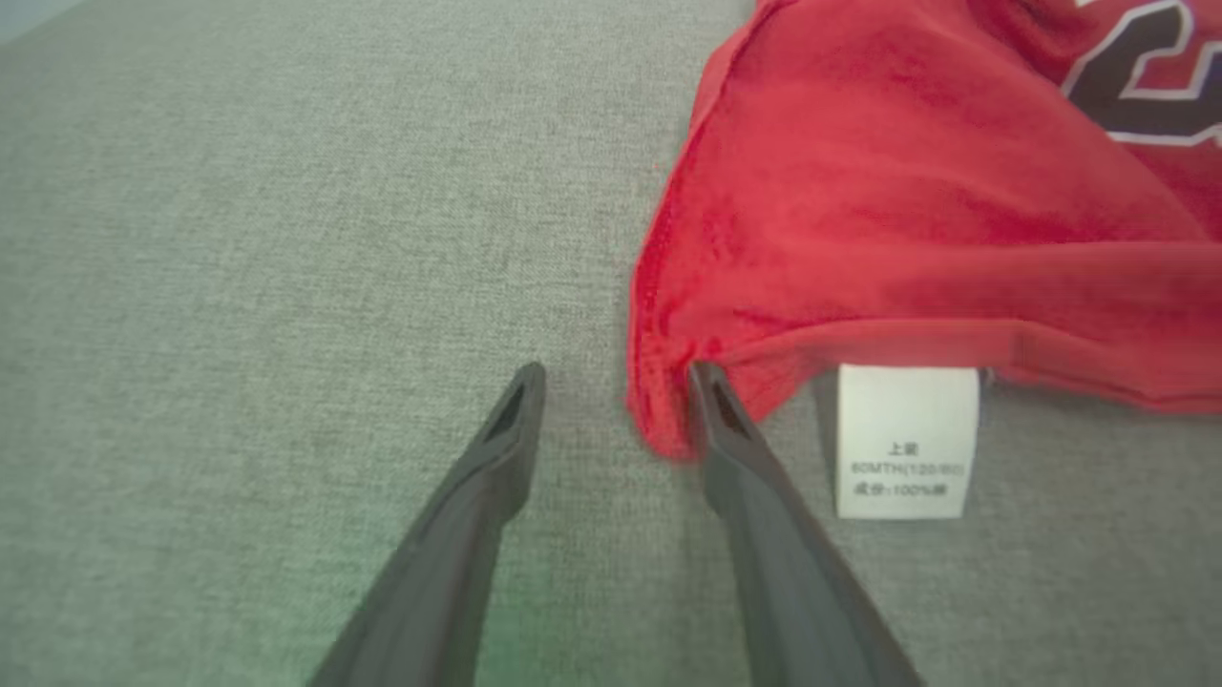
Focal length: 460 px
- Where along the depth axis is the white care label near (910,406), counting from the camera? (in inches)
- Approximately 4.0 in.
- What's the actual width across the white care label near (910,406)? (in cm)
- Best guess: 3.0 cm.
